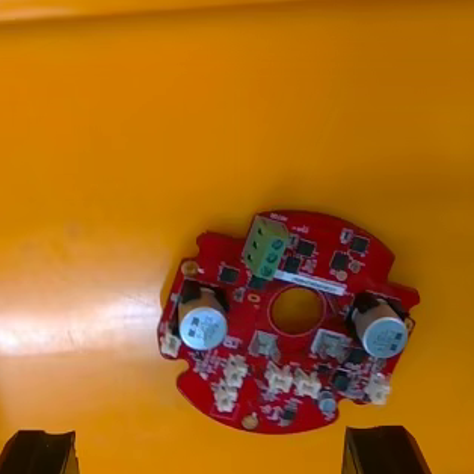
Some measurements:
Prompt: Checking: how far is the round red circuit board from my camera right now? Roughly is fine. Use a full sentence.
Response: The round red circuit board has a depth from the camera of 8 inches.

Prompt: Does the round red circuit board have a width larger than 4.8 inches? Yes or no?
Response: no

